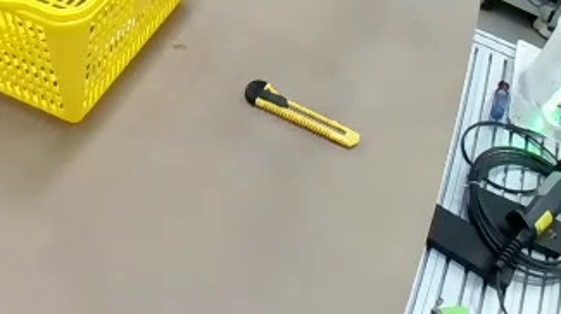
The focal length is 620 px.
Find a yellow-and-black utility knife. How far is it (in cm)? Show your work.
Location: (263, 95)
Edge pixels: (248, 88), (359, 139)
Apparent size = sqrt((359 - 248)**2 + (139 - 88)**2) = 122 px
Real size ~ 14.2 cm
Depth = focal length * real size / apparent size = 620 * 14.2 / 122 = 72.2 cm
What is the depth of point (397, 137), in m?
0.718
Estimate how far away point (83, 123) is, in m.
0.680
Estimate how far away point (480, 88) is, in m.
1.006
